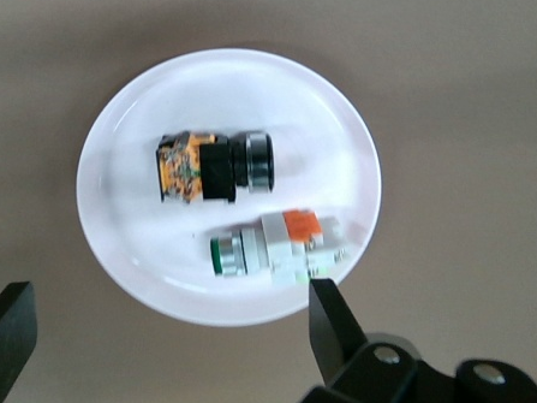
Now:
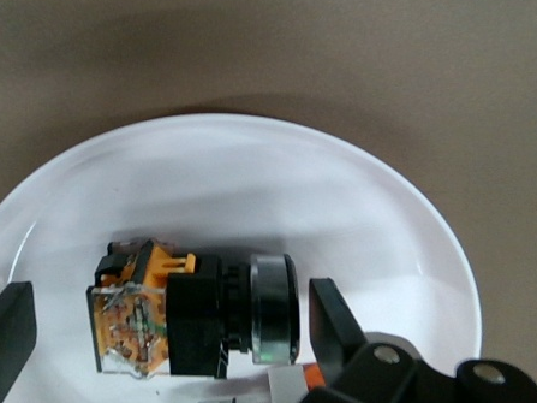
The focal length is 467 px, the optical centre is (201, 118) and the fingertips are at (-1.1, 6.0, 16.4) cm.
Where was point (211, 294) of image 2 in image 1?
[224, 152]
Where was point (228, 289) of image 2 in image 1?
[234, 150]
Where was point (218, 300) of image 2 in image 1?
[228, 156]
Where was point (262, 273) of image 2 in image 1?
[252, 143]
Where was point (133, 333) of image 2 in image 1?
[182, 176]
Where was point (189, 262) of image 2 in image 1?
[211, 138]
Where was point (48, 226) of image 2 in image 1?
[127, 127]
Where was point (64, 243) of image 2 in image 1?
[137, 136]
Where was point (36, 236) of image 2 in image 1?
[120, 133]
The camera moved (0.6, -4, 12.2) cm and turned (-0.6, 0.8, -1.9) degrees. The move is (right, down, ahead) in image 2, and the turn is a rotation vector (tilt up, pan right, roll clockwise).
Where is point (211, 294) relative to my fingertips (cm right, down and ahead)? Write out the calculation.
Match in image 1: (224, 152)
Lens distortion: small
Corrected for the turn = (224, 152) rotated by (0.6, -0.8, 1.9) degrees = (216, 148)
Shift in y = 148 - 294 = -146 px
Pixels from centre = 148 - 118 = 30 px
Depth = (focal length × move down - pixels from centre × move ahead) / shift = (467 × (-4) - 30 × 12.2) / (-146) = (-1868 - 366) / (-146) = -2234 / (-146) = 15.3 cm
Right of the camera = (x - centre x) × depth / focal length = (211 - 201) × 15.3 / 467 = 0.3 cm
Down from the camera = (y - centre y) × depth / focal length = (294 - 118) × 15.3 / 467 = 5.8 cm
From the fingertips = (right, down, depth) - fingertips = (0.3, 5.8, 15.3) - (-1.1, 6.0, 16.4) = (1.4, -0.2, -1.1) cm
Would the fingertips close on that exact spot? yes
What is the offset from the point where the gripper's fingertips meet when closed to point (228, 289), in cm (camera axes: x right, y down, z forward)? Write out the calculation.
Match in image 1: (234, 150)
Lens distortion: small
Corrected for the turn = (234, 150) rotated by (0.6, -0.8, 1.9) degrees = (226, 146)
Shift in y = 146 - 289 = -143 px
Pixels from centre = 146 - 118 = 28 px
Depth = (focal length × move down - pixels from centre × move ahead) / shift = (467 × (-4) - 28 × 12.2) / (-143) = (-1868 - 341.6) / (-143) = -2209.6 / (-143) = 15.5 cm
Right of the camera = (x - centre x) × depth / focal length = (228 - 201) × 15.5 / 467 = 0.9 cm
Down from the camera = (y - centre y) × depth / focal length = (289 - 118) × 15.5 / 467 = 5.7 cm
From the fingertips = (right, down, depth) - fingertips = (0.9, 5.7, 15.5) - (-1.1, 6.0, 16.4) = (2.0, -0.3, -0.9) cm
Would the fingertips close on that exact spot? yes
